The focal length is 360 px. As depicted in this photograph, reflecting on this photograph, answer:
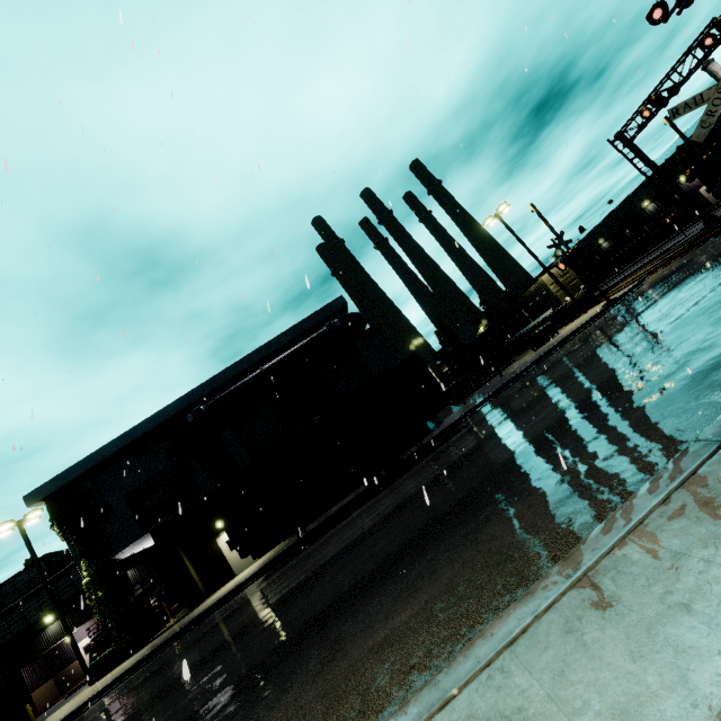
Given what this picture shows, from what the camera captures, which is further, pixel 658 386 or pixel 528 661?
pixel 658 386

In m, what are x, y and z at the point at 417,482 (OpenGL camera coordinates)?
(1.90, -4.07, -12.02)

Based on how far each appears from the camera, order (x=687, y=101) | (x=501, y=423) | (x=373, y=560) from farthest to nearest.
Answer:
(x=501, y=423)
(x=373, y=560)
(x=687, y=101)

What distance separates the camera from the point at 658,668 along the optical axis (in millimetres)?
1831

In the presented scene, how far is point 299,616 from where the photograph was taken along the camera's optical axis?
743 centimetres

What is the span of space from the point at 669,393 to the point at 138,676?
1963cm

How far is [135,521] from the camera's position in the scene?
21.3 m

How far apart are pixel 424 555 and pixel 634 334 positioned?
366 inches

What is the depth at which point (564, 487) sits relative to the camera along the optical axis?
16.0 ft

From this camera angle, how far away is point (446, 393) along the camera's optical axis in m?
30.7

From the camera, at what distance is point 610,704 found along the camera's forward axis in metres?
1.83

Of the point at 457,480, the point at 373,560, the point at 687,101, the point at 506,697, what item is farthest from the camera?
the point at 457,480

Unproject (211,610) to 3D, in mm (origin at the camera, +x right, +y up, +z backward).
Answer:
(-6677, -11162, -16125)

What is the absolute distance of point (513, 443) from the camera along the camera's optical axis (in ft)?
28.2

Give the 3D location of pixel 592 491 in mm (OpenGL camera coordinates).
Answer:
(2779, -1576, -4328)

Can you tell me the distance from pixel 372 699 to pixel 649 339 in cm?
965

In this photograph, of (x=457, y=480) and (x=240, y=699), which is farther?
(x=457, y=480)

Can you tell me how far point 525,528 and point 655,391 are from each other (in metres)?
3.34

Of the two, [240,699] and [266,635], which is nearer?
[240,699]

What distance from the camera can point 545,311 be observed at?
30094mm

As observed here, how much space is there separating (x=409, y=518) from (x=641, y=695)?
718cm

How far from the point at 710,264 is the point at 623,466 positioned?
43.5ft

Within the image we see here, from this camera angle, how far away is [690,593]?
6.82 ft
